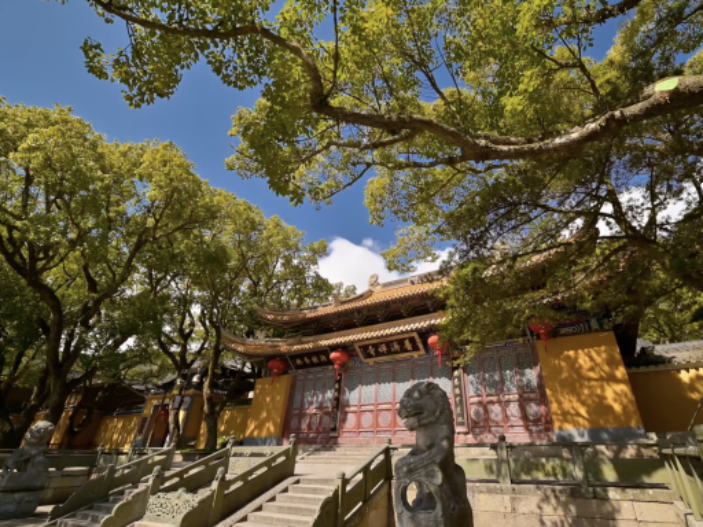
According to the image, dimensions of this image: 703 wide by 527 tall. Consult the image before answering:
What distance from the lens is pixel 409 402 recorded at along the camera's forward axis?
155 inches

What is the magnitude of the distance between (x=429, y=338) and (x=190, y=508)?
6028mm

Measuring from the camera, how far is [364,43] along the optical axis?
584cm

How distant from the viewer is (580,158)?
5.55m

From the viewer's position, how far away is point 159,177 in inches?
475

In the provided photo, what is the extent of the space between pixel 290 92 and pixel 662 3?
21.4 feet

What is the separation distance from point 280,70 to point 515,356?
7.99 metres

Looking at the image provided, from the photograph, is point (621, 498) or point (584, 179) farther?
point (584, 179)

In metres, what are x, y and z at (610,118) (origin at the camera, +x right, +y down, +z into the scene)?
(2.53, -1.41, 3.47)

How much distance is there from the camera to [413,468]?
141 inches

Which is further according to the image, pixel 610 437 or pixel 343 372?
pixel 343 372

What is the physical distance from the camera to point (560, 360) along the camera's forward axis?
8269 millimetres

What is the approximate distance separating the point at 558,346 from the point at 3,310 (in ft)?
44.6

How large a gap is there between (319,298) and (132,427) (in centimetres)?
1051

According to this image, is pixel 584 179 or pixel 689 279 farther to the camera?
pixel 584 179

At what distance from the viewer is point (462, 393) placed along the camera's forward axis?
953 cm

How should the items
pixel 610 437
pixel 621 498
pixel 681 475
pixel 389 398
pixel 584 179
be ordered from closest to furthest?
pixel 681 475
pixel 621 498
pixel 584 179
pixel 610 437
pixel 389 398

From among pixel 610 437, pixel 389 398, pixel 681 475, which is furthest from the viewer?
pixel 389 398

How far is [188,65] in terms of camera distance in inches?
205

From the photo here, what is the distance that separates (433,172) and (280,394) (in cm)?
867

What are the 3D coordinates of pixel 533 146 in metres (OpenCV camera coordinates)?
(1.98, -1.27, 3.95)

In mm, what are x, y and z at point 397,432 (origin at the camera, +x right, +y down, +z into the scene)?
(1285, 4523, 10192)

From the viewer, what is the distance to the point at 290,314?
12.9 metres
